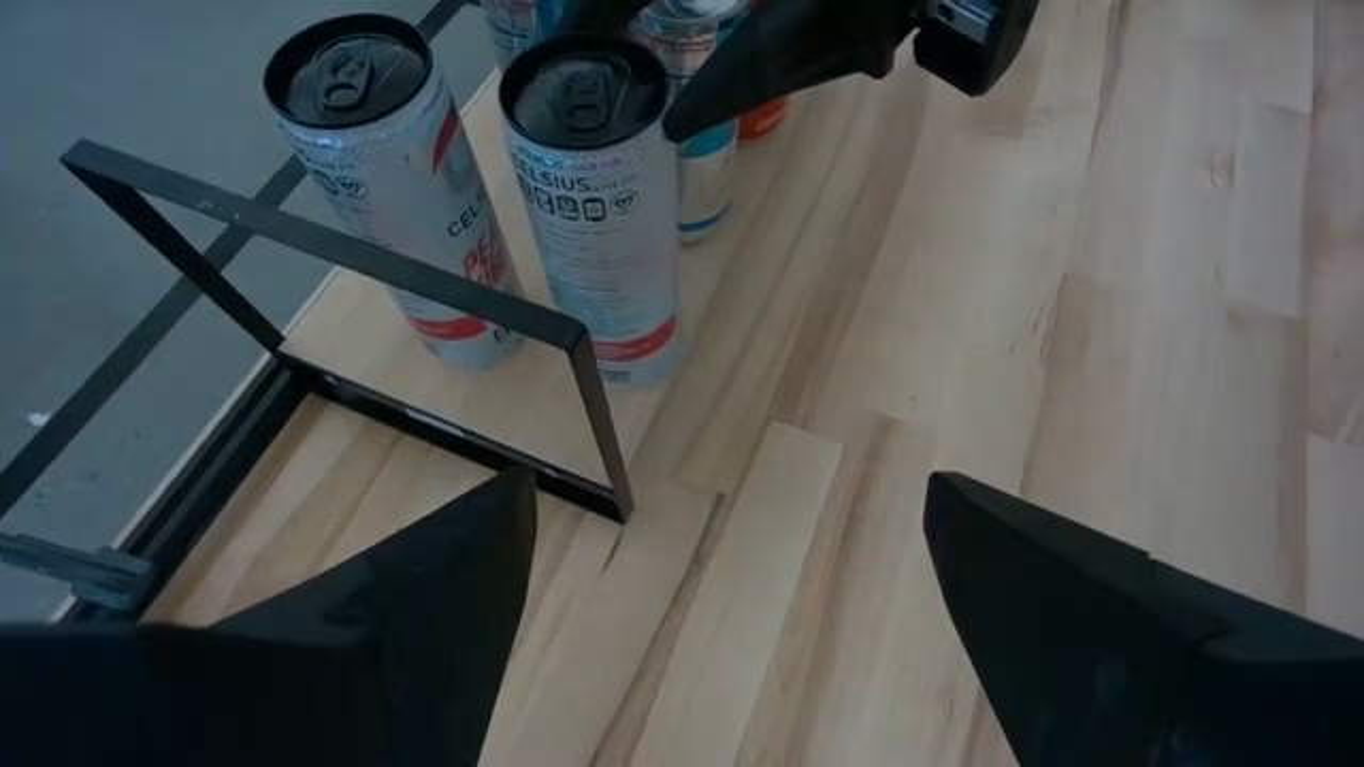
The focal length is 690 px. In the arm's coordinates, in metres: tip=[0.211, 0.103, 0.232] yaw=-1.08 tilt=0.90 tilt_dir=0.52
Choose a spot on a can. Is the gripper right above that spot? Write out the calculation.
Can: pixel (585, 84)
Spot straight below the gripper: (732, 707)
Gap right in the picture ≈ -0.044 m
Gap up in the picture ≈ 0.160 m
Picture right, in the arm's axes = (cos(yaw), sin(yaw)) = (cos(-1.08), sin(-1.08)) = (0.471, -0.882)
Picture up, in the arm's axes = (-sin(yaw), cos(yaw)) = (0.882, 0.471)
Move = gap right · picture right + gap up · picture up = -0.044 · (0.471, -0.882) + 0.160 · (0.882, 0.471) = (0.120, 0.114) m
New position = tip + move = (0.211, 0.103) + (0.120, 0.114) = (0.331, 0.217) m
Length of the move = √(0.120² + 0.114²) = 0.166 m
Lined up (within 0.02 m)? 0.166 ≥ 0.02, so no
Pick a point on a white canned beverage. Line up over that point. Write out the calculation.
White canned beverage: pixel (356, 92)
Spot straight below the gripper: (732, 707)
Gap right in the picture ≈ -0.116 m
Gap up in the picture ≈ 0.155 m
Picture right, in the arm's axes = (cos(yaw), sin(yaw)) = (cos(-1.08), sin(-1.08)) = (0.471, -0.882)
Picture up, in the arm's axes = (-sin(yaw), cos(yaw)) = (0.882, 0.471)
Move = gap right · picture right + gap up · picture up = -0.116 · (0.471, -0.882) + 0.155 · (0.882, 0.471) = (0.082, 0.175) m
New position = tip + move = (0.211, 0.103) + (0.082, 0.175) = (0.293, 0.278) m
Length of the move = √(0.082² + 0.175²) = 0.193 m
Already lined up (within 0.02 m)? 0.193 ≥ 0.02, so no
